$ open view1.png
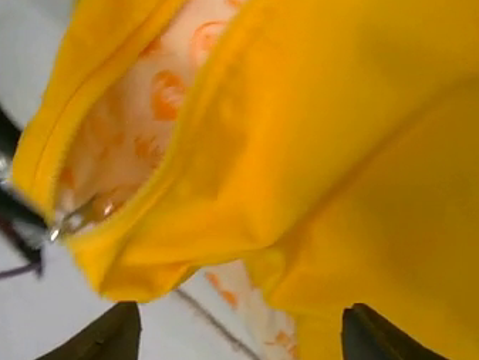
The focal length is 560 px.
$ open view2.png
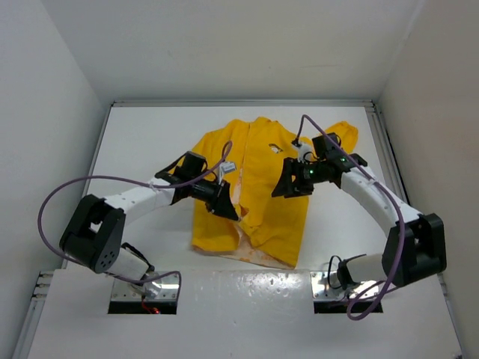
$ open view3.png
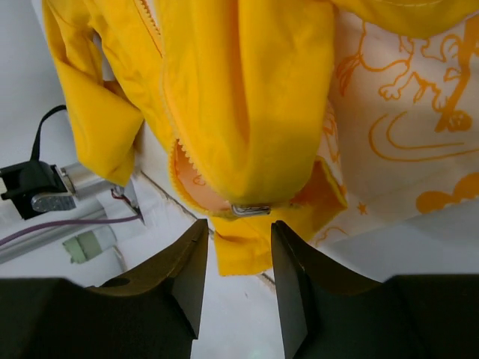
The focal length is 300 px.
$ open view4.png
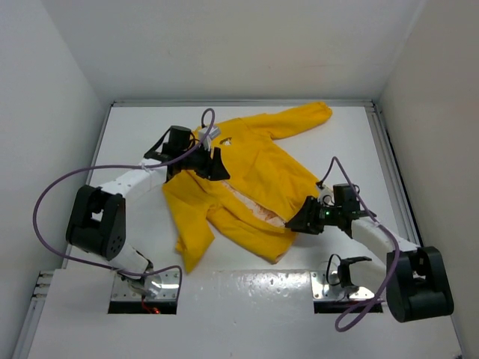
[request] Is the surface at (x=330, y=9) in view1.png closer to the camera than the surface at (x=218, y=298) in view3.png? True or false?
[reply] true
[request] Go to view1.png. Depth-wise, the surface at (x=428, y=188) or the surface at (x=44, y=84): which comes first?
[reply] surface at (x=428, y=188)
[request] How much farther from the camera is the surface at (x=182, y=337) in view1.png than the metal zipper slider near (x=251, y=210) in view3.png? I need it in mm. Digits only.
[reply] 292
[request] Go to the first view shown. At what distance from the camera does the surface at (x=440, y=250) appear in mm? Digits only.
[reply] 248
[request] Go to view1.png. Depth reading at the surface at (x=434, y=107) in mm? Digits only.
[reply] 226
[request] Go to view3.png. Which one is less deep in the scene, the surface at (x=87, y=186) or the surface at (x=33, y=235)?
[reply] surface at (x=87, y=186)
